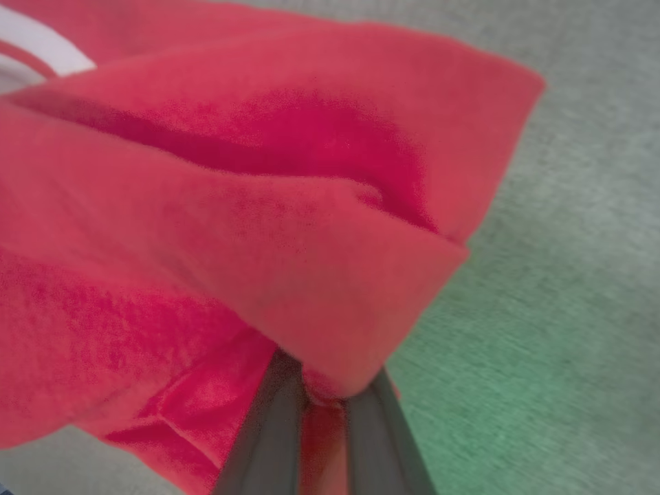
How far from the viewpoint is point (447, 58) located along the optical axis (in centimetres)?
9.2

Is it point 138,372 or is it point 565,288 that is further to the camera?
point 138,372

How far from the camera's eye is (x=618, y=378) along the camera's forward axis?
96 mm

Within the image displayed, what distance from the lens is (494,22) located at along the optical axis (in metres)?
0.094

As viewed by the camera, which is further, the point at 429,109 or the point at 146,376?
the point at 146,376

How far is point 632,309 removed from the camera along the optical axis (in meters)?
0.094

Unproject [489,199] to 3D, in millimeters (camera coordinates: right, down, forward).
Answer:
(44, -14, 96)

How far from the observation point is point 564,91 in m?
0.093

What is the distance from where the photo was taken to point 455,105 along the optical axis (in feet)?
0.299

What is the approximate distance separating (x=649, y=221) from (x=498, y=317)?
0.048 m

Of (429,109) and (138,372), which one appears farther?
(138,372)

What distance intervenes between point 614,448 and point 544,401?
0.083 ft

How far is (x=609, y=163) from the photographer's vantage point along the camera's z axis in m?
0.092

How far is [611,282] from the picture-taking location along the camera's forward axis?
3.71 inches

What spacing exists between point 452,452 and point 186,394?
0.088 meters

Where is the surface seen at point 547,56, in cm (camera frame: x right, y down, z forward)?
(6.0, -5.3, 9.3)

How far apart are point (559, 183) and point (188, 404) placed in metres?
0.135

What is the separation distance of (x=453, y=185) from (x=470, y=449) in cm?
7.9

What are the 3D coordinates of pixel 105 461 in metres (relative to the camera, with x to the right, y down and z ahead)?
(-0.096, 0.092, 0.138)

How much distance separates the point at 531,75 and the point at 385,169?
48 millimetres

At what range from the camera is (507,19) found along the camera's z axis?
94 millimetres
